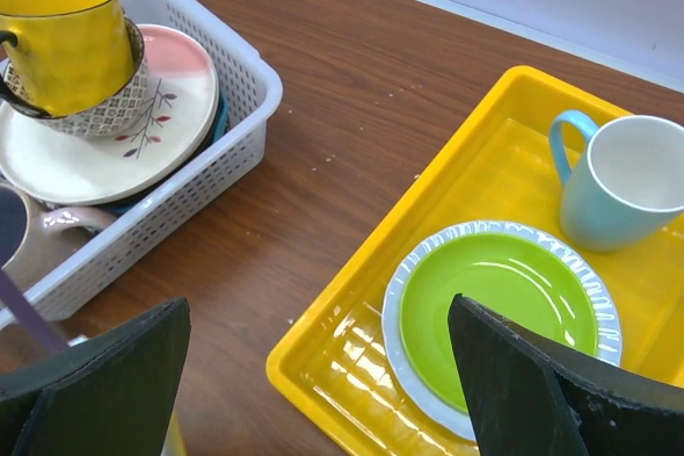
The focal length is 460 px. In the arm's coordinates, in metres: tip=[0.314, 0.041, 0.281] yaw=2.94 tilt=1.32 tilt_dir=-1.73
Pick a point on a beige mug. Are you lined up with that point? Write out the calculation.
Beige mug: at (28, 238)
Where the gripper would land if lowered straight down: (361, 404)
Gap right in the picture: about -0.248 m
Gap up in the picture: about 0.111 m
Picture right, in the arm's axes = (cos(yaw), sin(yaw)) = (cos(2.94), sin(2.94)) = (-0.980, 0.200)
Picture up, in the arm's axes = (-sin(yaw), cos(yaw)) = (-0.200, -0.980)
Move = gap right * picture right + gap up * picture up = -0.248 * (-0.980, 0.200) + 0.111 * (-0.200, -0.980) = (0.221, -0.158) m
Target = tip + move = (0.314, 0.041) + (0.221, -0.158) = (0.535, -0.117) m
Distance to move = sqrt(0.221^2 + (-0.158)^2) = 0.272 m
Lined up (within 0.02 m)? 0.272 >= 0.02, so no
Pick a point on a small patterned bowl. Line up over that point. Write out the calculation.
Small patterned bowl: at (108, 117)
Where the gripper would land if lowered straight down: (361, 404)
Gap right in the picture: about -0.186 m
Gap up in the picture: about 0.200 m
Picture right, in the arm's axes = (cos(yaw), sin(yaw)) = (cos(2.94), sin(2.94)) = (-0.980, 0.200)
Picture up, in the arm's axes = (-sin(yaw), cos(yaw)) = (-0.200, -0.980)
Move = gap right * picture right + gap up * picture up = -0.186 * (-0.980, 0.200) + 0.200 * (-0.200, -0.980) = (0.142, -0.233) m
Target = tip + move = (0.314, 0.041) + (0.142, -0.233) = (0.456, -0.192) m
Distance to move = sqrt(0.142^2 + (-0.233)^2) = 0.273 m
Already lined up (within 0.02 m)? 0.273 >= 0.02, so no
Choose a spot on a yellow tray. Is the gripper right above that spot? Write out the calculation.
Yellow tray: at (494, 172)
Where the gripper would land if lowered straight down: (361, 404)
Gap right in the picture: about 0.140 m
Gap up in the picture: about 0.218 m
Picture right, in the arm's axes = (cos(yaw), sin(yaw)) = (cos(2.94), sin(2.94)) = (-0.980, 0.200)
Picture up, in the arm's axes = (-sin(yaw), cos(yaw)) = (-0.200, -0.980)
Move = gap right * picture right + gap up * picture up = 0.140 * (-0.980, 0.200) + 0.218 * (-0.200, -0.980) = (-0.181, -0.186) m
Target = tip + move = (0.314, 0.041) + (-0.181, -0.186) = (0.133, -0.145) m
Distance to move = sqrt((-0.181)^2 + (-0.186)^2) = 0.260 m
Lined up (within 0.02 m)? 0.260 >= 0.02, so no
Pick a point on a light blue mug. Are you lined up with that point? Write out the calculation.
Light blue mug: at (603, 218)
Where the gripper would land if lowered straight down: (361, 404)
Gap right in the picture: about 0.195 m
Gap up in the picture: about 0.126 m
Picture right, in the arm's axes = (cos(yaw), sin(yaw)) = (cos(2.94), sin(2.94)) = (-0.980, 0.200)
Picture up, in the arm's axes = (-sin(yaw), cos(yaw)) = (-0.200, -0.980)
Move = gap right * picture right + gap up * picture up = 0.195 * (-0.980, 0.200) + 0.126 * (-0.200, -0.980) = (-0.216, -0.084) m
Target = tip + move = (0.314, 0.041) + (-0.216, -0.084) = (0.098, -0.043) m
Distance to move = sqrt((-0.216)^2 + (-0.084)^2) = 0.232 m
Lined up (within 0.02 m)? 0.232 >= 0.02, so no
